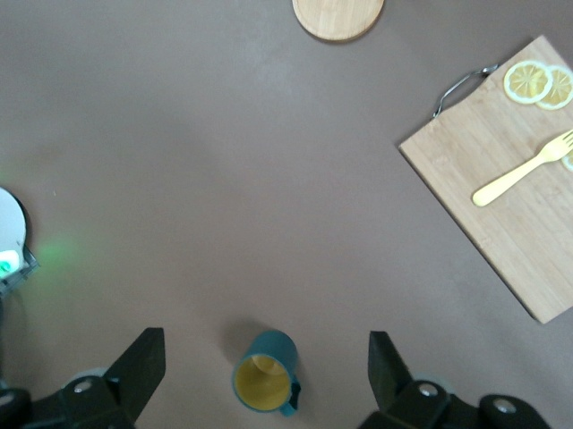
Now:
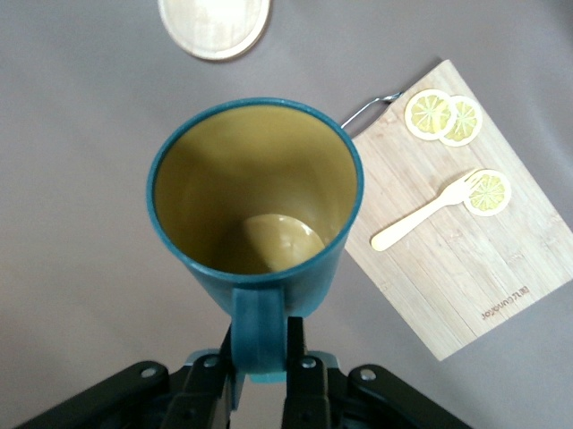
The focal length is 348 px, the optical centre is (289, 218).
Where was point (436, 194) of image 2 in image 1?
[534, 153]
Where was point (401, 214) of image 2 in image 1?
[501, 172]
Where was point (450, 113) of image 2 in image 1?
[547, 79]
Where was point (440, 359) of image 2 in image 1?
[543, 322]
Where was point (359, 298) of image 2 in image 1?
[458, 257]
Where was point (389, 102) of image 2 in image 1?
[487, 74]
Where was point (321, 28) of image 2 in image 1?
[427, 16]
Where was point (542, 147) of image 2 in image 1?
out of view
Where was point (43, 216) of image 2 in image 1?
[168, 176]
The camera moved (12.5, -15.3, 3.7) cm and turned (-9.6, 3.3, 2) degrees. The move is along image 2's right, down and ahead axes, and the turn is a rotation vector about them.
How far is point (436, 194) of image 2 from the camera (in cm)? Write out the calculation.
In image 1: (534, 153)
Lens distortion: small
With the camera's turn undone = (534, 153) rotated by (9.6, -3.3, -2) degrees = (512, 85)
Parallax in y = 85 - 194 = -109 px
Pixels from centre = 85 - 218 = -133 px
Depth = (focal length × move down - pixels from centre × move ahead) / parallax = (348 × (-15.3) - (-133) × 3.7) / (-109) = (-5324.4 - (-492.1)) / (-109) = -4832.3 / (-109) = 44.3 cm
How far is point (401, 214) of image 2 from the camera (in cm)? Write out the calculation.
In image 1: (501, 172)
Lens distortion: small
With the camera's turn undone = (501, 172) rotated by (9.6, -3.3, -2) degrees = (479, 106)
Parallax in y = 106 - 214 = -108 px
Pixels from centre = 106 - 218 = -112 px
Depth = (focal length × move down - pixels from centre × move ahead) / parallax = (348 × (-15.3) - (-112) × 3.7) / (-108) = (-5324.4 - (-414.4)) / (-108) = -4910 / (-108) = 45.5 cm
